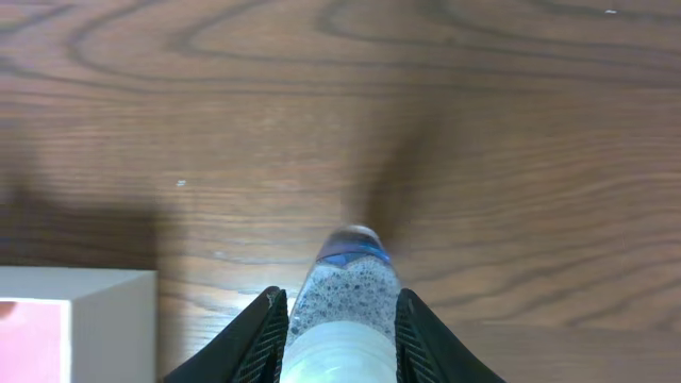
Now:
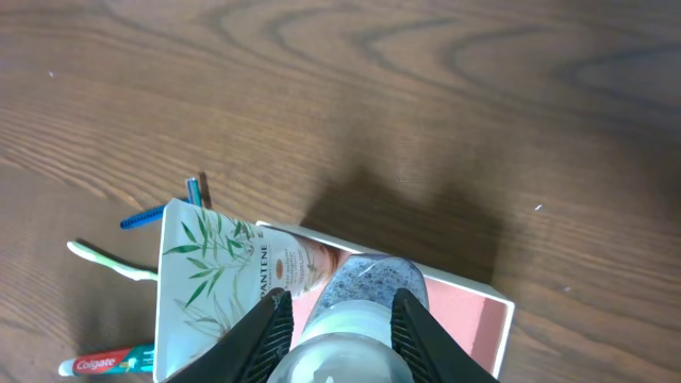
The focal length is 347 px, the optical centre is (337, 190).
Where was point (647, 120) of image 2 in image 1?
[254, 75]
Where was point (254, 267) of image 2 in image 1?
out of view
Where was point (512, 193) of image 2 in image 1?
[156, 175]
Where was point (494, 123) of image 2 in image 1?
[128, 109]
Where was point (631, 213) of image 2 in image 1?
[256, 167]
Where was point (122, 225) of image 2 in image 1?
out of view
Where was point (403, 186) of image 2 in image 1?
[60, 195]
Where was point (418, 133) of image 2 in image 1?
[62, 136]
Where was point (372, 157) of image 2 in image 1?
[24, 172]
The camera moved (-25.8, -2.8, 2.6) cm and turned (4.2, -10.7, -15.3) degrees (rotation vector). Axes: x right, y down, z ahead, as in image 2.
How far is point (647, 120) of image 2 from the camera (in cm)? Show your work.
In image 1: (254, 75)
Lens distortion: small
Corrected for the turn = (254, 75) rotated by (-4.2, 10.7, 15.3) degrees = (349, 96)
Disparity in x = 349 − 647 = -298 px
Pixels from centre = 349 − 337 = 12 px
Depth = (focal length × move right − pixels from centre × move ahead) ÷ disparity = (347 × (-25.8) − 12 × 2.6) ÷ (-298) = (-8952.6 − 31.2) ÷ (-298) = -8983.8 ÷ (-298) = 30.1 cm
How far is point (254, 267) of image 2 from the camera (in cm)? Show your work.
In image 1: out of view, so can't triangulate
Estimated depth ≈ 20.1 cm
